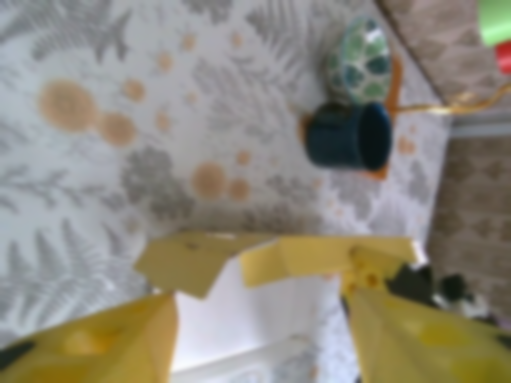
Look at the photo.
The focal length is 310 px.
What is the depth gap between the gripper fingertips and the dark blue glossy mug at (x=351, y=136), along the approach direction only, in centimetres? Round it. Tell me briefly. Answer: Estimated 29 cm.
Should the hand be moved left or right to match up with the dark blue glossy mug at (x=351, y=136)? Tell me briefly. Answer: Right, I think.
